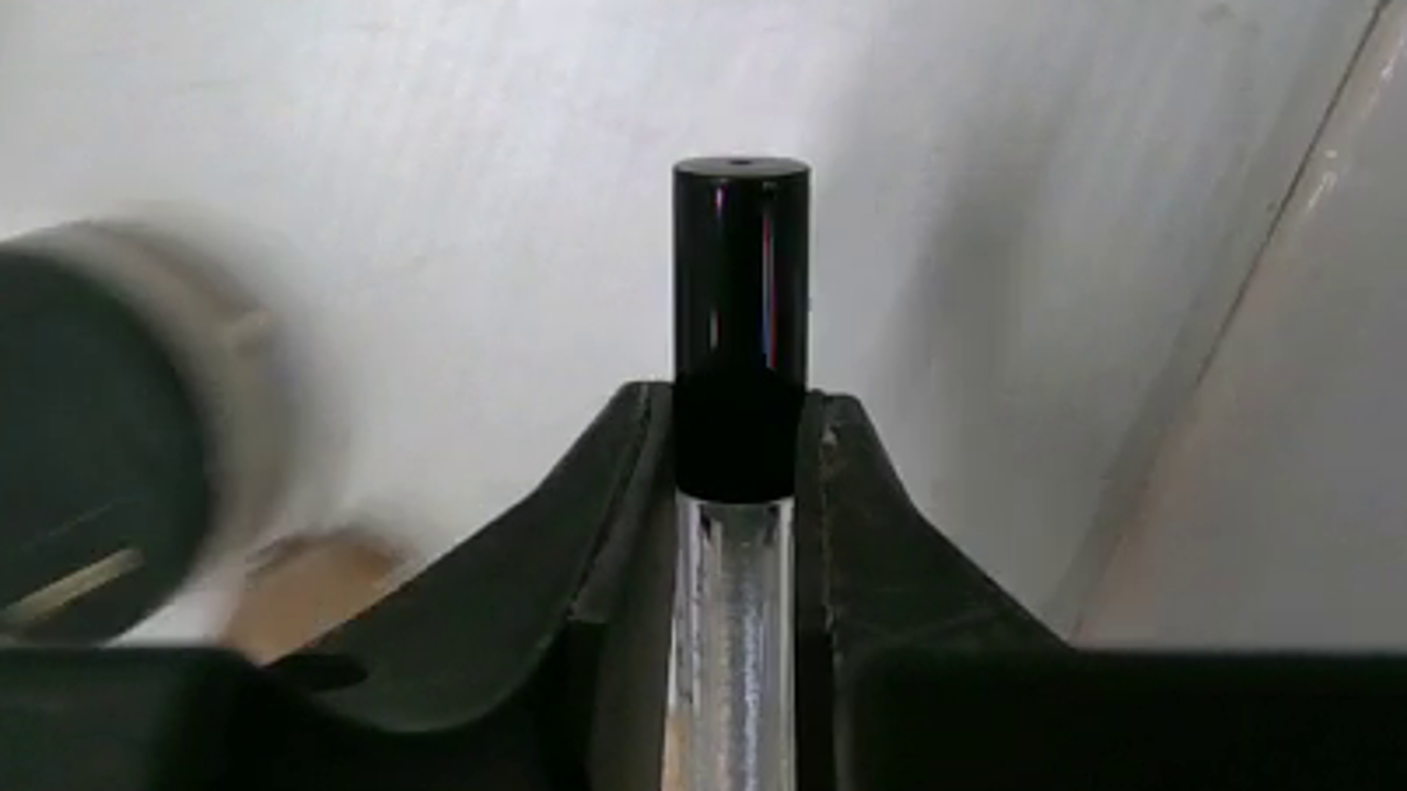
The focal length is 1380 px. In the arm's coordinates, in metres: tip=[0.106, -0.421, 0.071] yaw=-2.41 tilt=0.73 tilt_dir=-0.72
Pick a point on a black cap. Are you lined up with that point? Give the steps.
Black cap: at (736, 204)
Going straight down, the gripper lands at: (743, 423)
Error right in the image ≈ 0.001 m
Error up in the image ≈ 0.026 m
Image right, in the arm's axes = (cos(yaw), sin(yaw)) = (cos(-2.41), sin(-2.41)) = (-0.744, -0.668)
Image up, in the arm's axes = (-sin(yaw), cos(yaw)) = (0.668, -0.744)
Move = error right · image right + error up · image up = 0.001 · (-0.744, -0.668) + 0.026 · (0.668, -0.744) = (0.017, -0.020) m
Goal = tip + move = (0.106, -0.421) + (0.017, -0.020) = (0.123, -0.441) m
Length of the move = √(0.017² + (-0.020)²) = 0.026 m
Lined up (within 0.02 m)? 0.026 ≥ 0.02, so no
